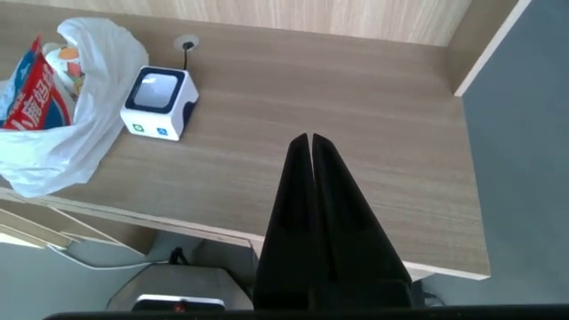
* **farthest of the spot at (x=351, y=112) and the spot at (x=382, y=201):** the spot at (x=351, y=112)
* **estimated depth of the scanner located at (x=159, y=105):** 47.8 cm
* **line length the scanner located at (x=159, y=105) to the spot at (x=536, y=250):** 142.0 cm
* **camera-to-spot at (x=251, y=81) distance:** 57.8 cm
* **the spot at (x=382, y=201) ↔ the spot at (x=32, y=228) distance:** 113.4 cm
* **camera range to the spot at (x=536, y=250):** 112.5 cm
